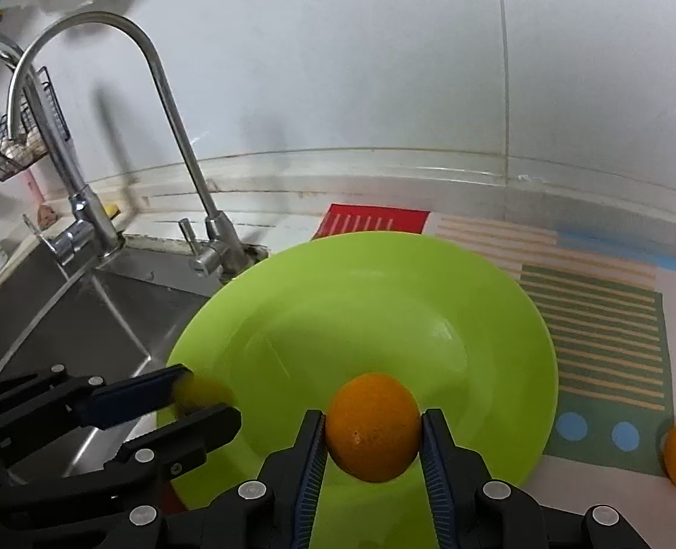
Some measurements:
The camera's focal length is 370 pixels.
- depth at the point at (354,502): 138 millimeters.
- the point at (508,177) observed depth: 258 millimeters.
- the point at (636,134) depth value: 183 millimeters.
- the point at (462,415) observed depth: 161 millimeters.
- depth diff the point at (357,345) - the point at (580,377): 49 millimeters.
